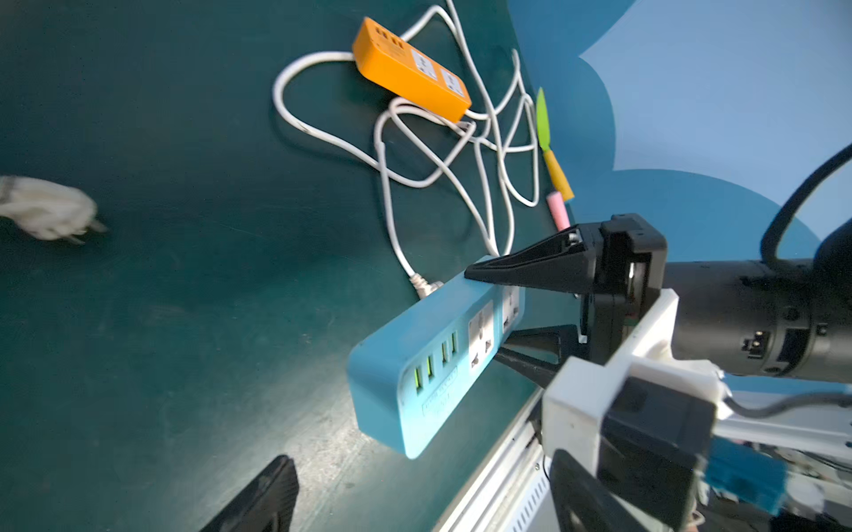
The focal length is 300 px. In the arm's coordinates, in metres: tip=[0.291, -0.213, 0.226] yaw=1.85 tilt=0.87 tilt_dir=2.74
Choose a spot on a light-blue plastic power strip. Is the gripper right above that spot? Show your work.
Light-blue plastic power strip: at (414, 368)
Going straight down, the gripper lands at: (350, 420)
Gap right in the image: about 0.017 m
Gap up in the image: about 0.022 m
Image right, in the arm's axes = (cos(yaw), sin(yaw)) = (cos(1.85), sin(1.85)) = (-0.276, 0.961)
Image up, in the arm's axes = (-sin(yaw), cos(yaw)) = (-0.961, -0.276)
Move = gap right * image right + gap up * image up = 0.017 * (-0.276, 0.961) + 0.022 * (-0.961, -0.276) = (-0.026, 0.010) m
Goal = tip + move = (0.291, -0.213) + (-0.026, 0.010) = (0.265, -0.203) m
Distance to move = sqrt((-0.026)^2 + 0.010^2) = 0.028 m
Lined up (within 0.02 m)? 0.028 >= 0.02, so no
